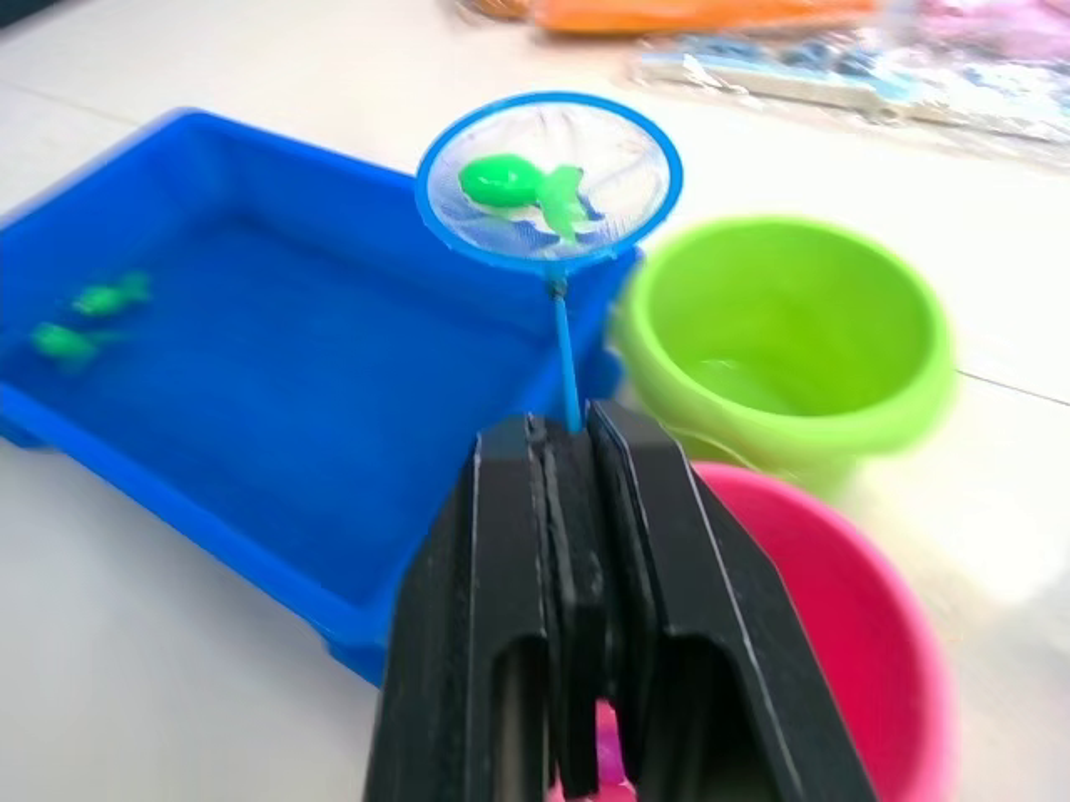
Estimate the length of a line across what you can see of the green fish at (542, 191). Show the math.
True span ≈ 3.5 cm
Endpoints: (471, 161), (584, 209)
Apparent span = √((584 − 471)² + (209 − 161)²) = 123 px
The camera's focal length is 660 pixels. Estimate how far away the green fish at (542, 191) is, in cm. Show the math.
Depth = focal length × true span ÷ apparent span = 660 × 3.5 ÷ 123 = 18.8 cm
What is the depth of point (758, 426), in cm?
20.5
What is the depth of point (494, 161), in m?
0.190
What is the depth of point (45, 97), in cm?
57.3
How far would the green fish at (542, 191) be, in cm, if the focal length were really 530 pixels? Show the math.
Depth = focal length × true span ÷ apparent span = 530 × 3.5 ÷ 123 = 15.1 cm
